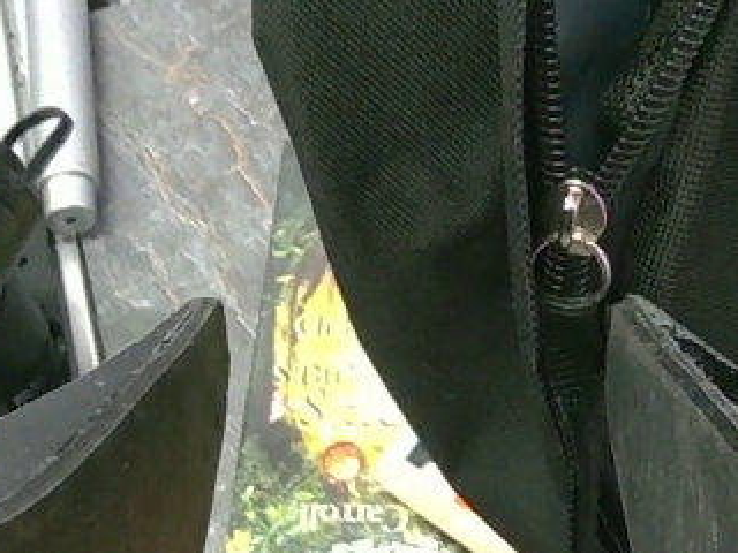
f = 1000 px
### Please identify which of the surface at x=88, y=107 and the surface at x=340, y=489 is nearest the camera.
surface at x=340, y=489

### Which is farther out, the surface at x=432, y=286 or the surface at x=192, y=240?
surface at x=192, y=240

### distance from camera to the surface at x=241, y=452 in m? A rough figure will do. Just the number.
0.44

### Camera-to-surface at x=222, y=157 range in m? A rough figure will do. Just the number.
0.54

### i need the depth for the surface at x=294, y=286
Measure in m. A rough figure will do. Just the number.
0.47

